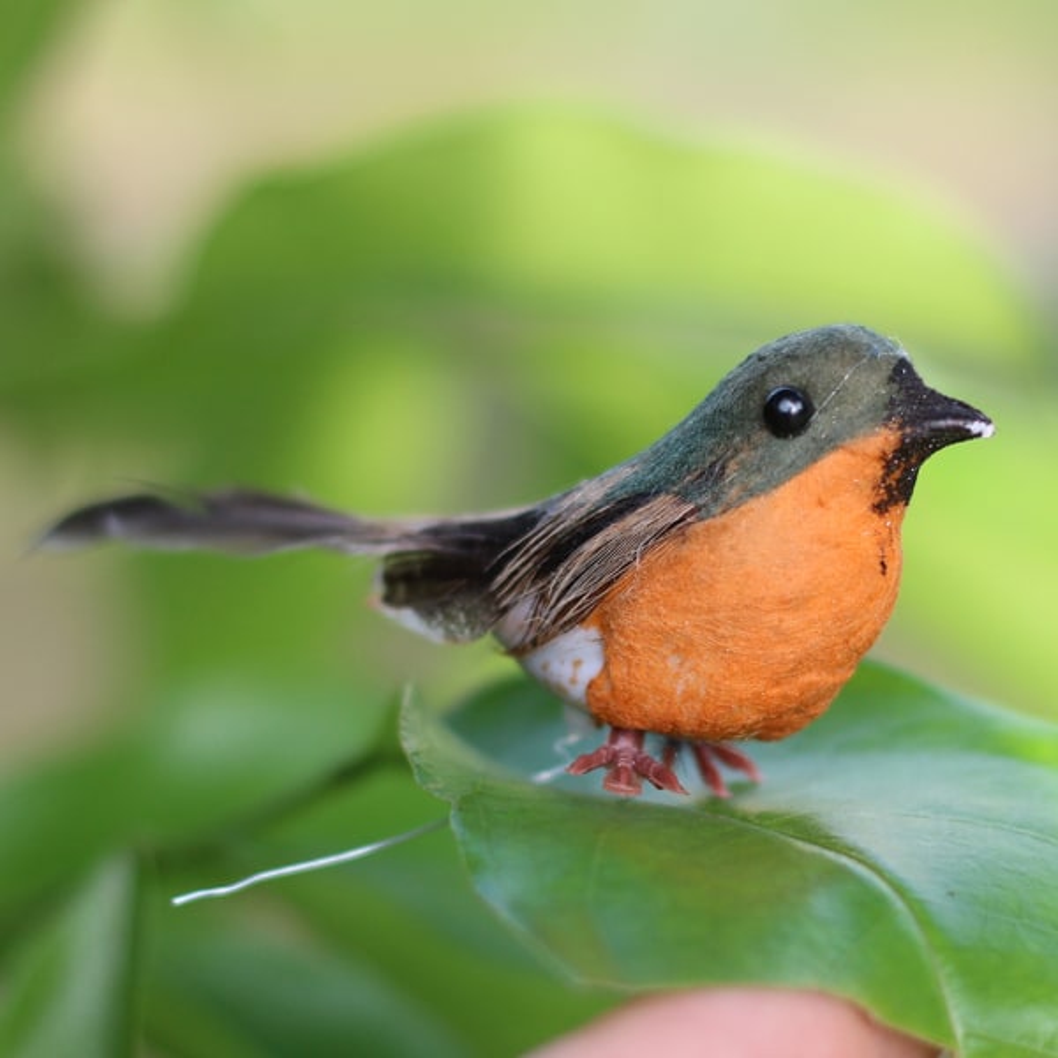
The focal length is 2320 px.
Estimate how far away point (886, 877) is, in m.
0.21
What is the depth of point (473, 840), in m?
0.21
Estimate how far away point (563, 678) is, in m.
0.24
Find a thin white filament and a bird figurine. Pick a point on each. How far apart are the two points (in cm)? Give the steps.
Thin white filament: at (309, 866), depth ≈ 22.4 cm
Bird figurine: at (658, 558), depth ≈ 22.9 cm
Offset in the image plane ≈ 4.5 cm
Depth offset = 22.9 - 22.4 = 0.5 cm
Straight-line distance = √(offset in the image plane² + depth offset²) = √(4.5² + 0.5²) = 4.5 cm
